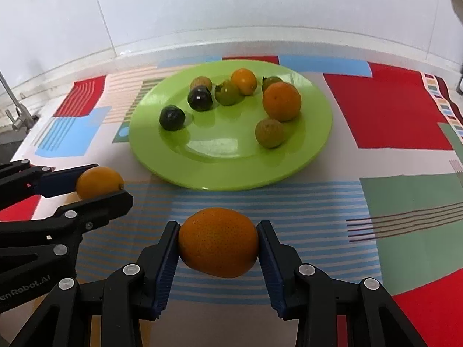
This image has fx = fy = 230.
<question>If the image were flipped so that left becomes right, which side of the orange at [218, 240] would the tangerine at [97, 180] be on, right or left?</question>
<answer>right</answer>
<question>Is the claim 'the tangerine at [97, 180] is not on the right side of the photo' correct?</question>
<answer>yes</answer>
